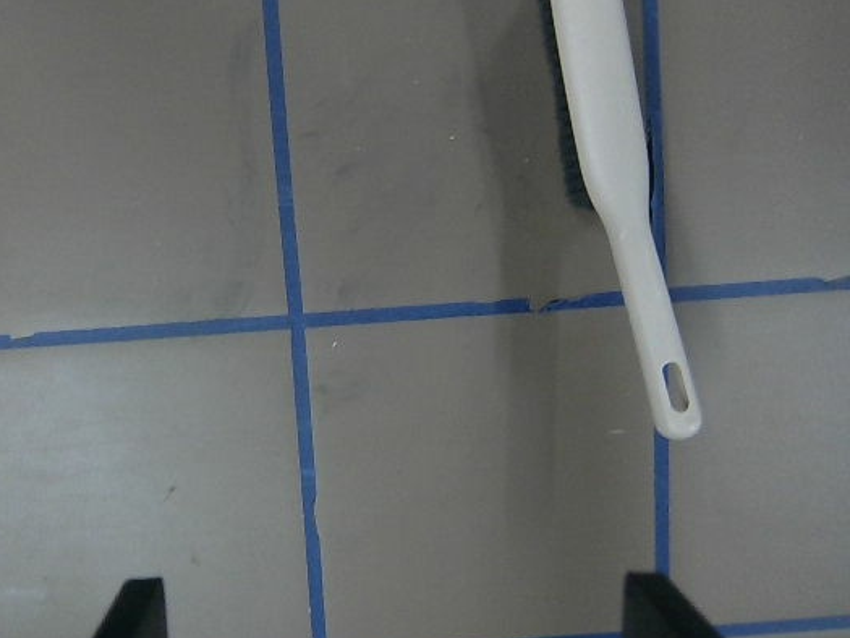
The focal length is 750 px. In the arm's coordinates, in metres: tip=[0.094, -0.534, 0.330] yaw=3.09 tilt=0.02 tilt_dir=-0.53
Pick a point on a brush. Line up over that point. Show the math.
Brush: pixel (617, 144)
Spot straight below the gripper: (365, 366)
Error right in the picture ≈ 0.143 m
Error up in the picture ≈ 0.134 m
Picture right, in the arm's axes = (cos(yaw), sin(yaw)) = (cos(3.09), sin(3.09)) = (-0.999, 0.052)
Picture up, in the arm's axes = (-sin(yaw), cos(yaw)) = (-0.052, -0.999)
Move = error right × picture right + error up × picture up = 0.143 × (-0.999, 0.052) + 0.134 × (-0.052, -0.999) = (-0.150, -0.126) m
Target = tip + move = (0.094, -0.534) + (-0.150, -0.126) = (-0.056, -0.660) m
Distance to move = √((-0.150)² + (-0.126)²) = 0.196 m
Lined up already (within 0.02 m)? 0.196 ≥ 0.02, so no
